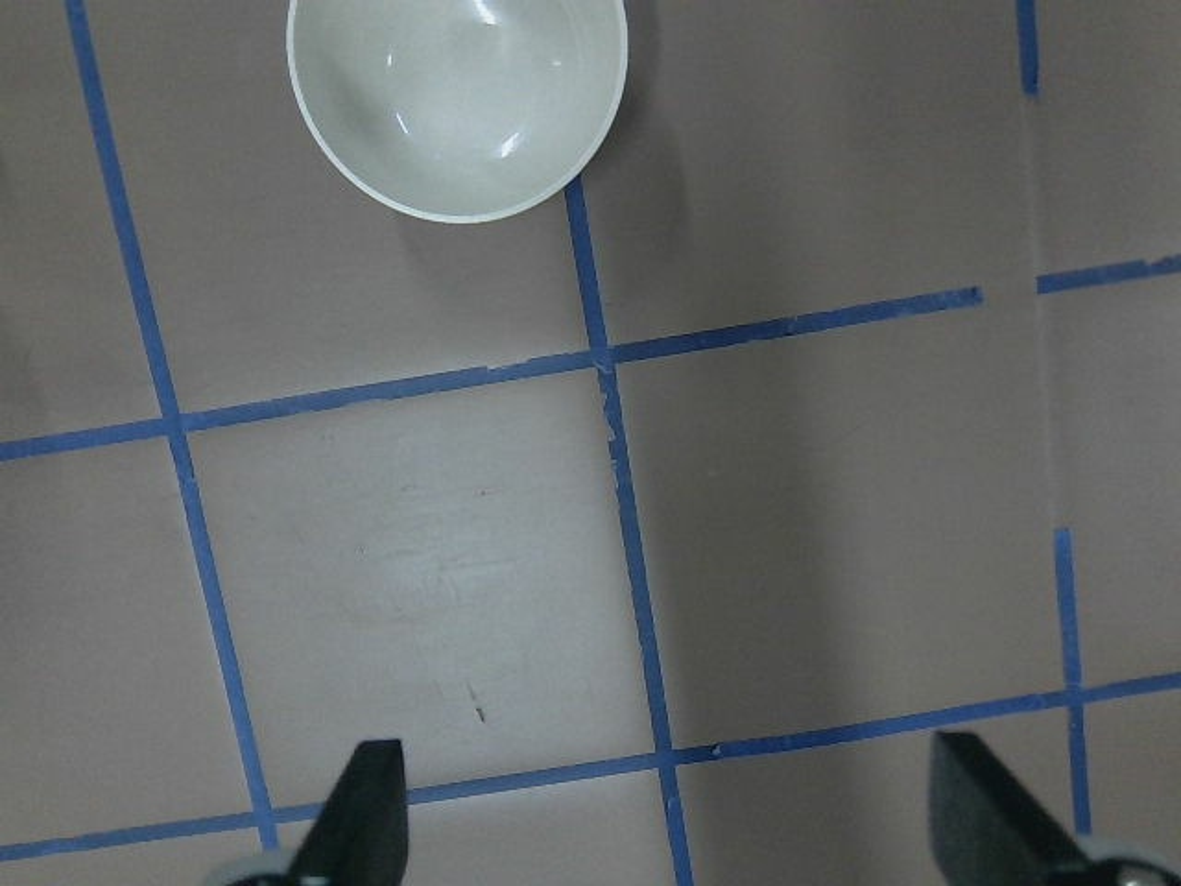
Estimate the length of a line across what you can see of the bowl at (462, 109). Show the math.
True size ≈ 14.2 cm
Edges: (301, 111), (615, 111)
Size in the image = 615 − 301 = 314 px
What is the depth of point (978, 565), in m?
0.485
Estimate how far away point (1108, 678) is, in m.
0.495
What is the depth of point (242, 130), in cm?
45.0
